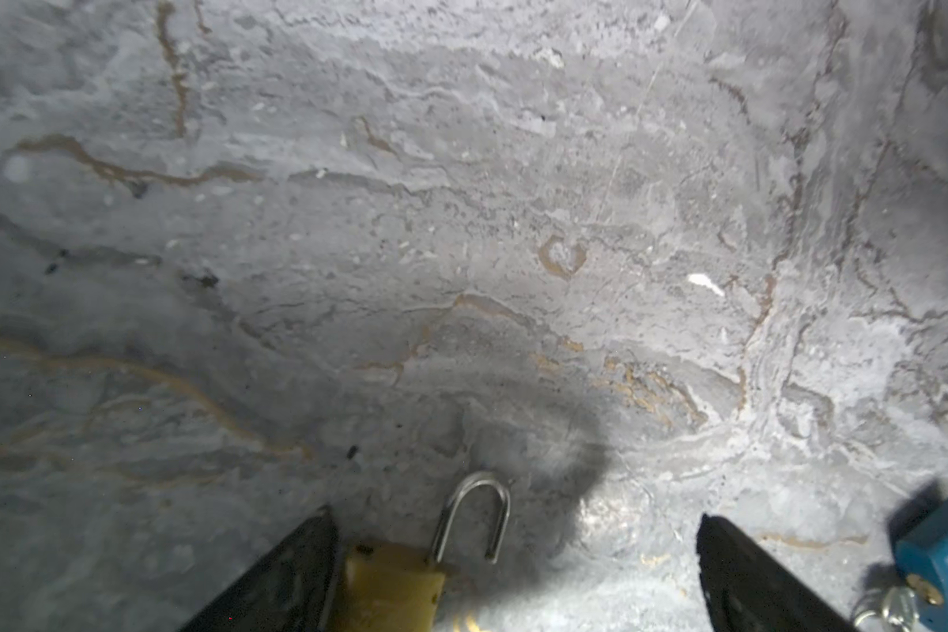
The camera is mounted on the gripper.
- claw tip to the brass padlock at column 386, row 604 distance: 0.032 meters.
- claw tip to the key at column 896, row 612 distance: 0.157 meters.
